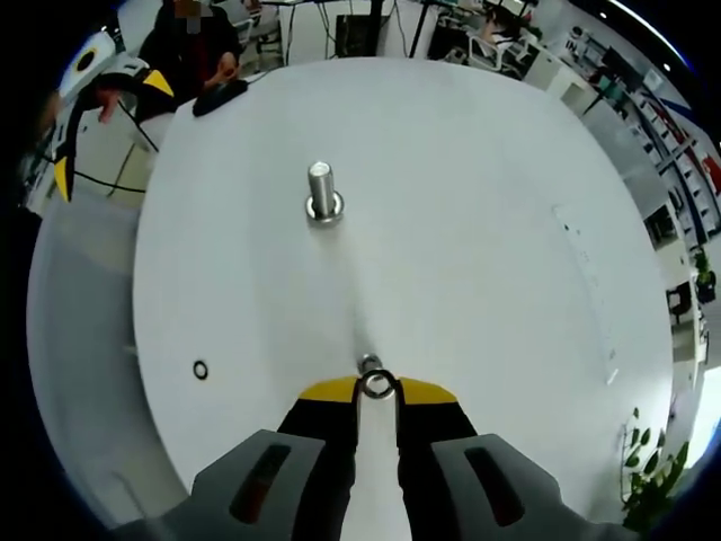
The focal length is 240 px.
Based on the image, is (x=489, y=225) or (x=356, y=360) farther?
(x=489, y=225)

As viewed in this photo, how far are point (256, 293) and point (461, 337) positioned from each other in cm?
18.8

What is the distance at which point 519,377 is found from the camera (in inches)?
7.64

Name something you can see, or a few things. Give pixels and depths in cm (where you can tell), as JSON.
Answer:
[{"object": "large upright bolt", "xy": [321, 188], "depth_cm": 17.2}, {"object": "small upright bolt", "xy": [370, 363], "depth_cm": 18.6}, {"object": "small washer", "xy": [379, 386]}]

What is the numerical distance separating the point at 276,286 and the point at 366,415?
0.442ft

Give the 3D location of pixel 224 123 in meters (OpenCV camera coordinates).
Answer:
(-0.217, -0.233, 0.259)

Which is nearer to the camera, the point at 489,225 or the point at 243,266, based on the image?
the point at 243,266

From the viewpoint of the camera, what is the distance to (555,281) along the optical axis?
0.230 m

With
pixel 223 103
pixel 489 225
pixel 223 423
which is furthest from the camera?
pixel 223 103

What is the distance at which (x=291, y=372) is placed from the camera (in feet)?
0.592

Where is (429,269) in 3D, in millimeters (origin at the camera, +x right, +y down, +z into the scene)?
(57, -7, 217)

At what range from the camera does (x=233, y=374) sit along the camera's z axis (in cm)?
17.4

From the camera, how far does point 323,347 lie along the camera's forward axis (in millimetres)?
189

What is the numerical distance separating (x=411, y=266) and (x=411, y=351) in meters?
0.076

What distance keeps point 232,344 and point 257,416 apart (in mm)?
67

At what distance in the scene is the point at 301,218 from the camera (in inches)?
8.69

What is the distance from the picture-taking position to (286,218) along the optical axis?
0.720 ft

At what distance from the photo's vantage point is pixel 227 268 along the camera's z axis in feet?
0.656
